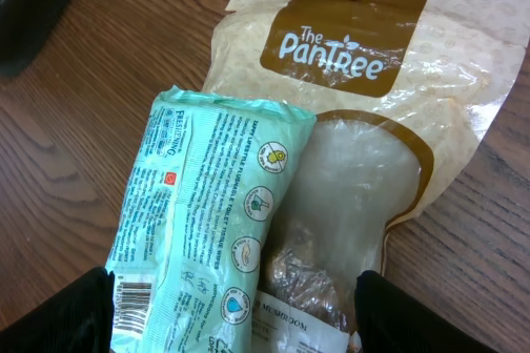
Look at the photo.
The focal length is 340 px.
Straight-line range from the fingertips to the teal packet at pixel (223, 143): 6.2 cm.
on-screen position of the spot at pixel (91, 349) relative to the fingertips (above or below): Below.
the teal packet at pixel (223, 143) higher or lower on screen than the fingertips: Higher.
